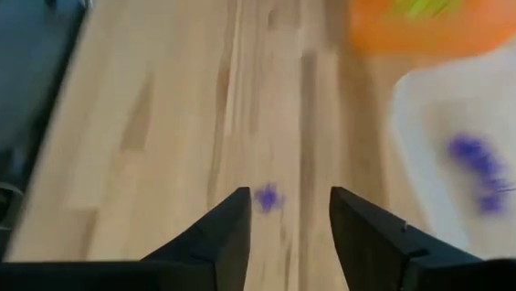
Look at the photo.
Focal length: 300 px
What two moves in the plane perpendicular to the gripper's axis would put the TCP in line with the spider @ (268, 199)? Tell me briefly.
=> Shift 1.0 centimeters left and 10.3 centimeters down.
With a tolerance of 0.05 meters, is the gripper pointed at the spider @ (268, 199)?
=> no
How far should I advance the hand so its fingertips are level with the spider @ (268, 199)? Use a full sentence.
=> Moving straight along its axis, the tool tip reaches the level of the spider @ (268, 199) after 17.4 centimeters.
